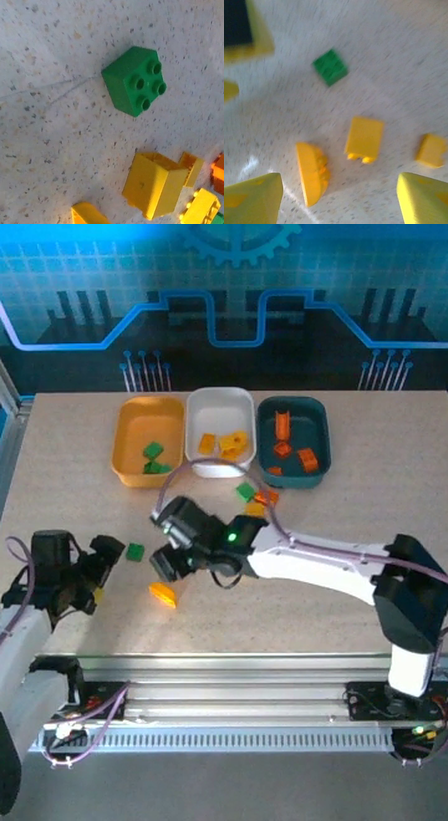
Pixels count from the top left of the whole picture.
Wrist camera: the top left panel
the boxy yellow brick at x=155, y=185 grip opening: 4.2cm.
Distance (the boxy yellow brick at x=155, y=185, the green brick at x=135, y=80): 8.9cm.
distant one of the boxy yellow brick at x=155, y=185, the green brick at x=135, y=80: The boxy yellow brick.
